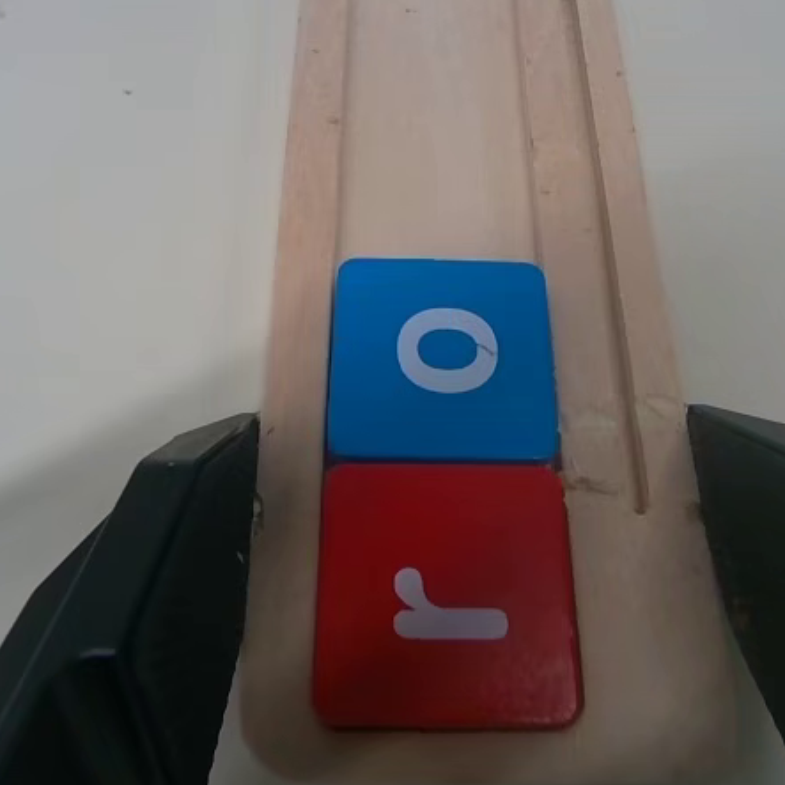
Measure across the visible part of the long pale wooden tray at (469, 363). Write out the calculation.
True span ~ 6.2 cm
Edge pixels: (270, 363), (674, 363)
Apparent span = 674 - 270 = 404 px
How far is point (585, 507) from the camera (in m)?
0.096
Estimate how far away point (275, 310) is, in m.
0.110
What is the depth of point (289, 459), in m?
0.098
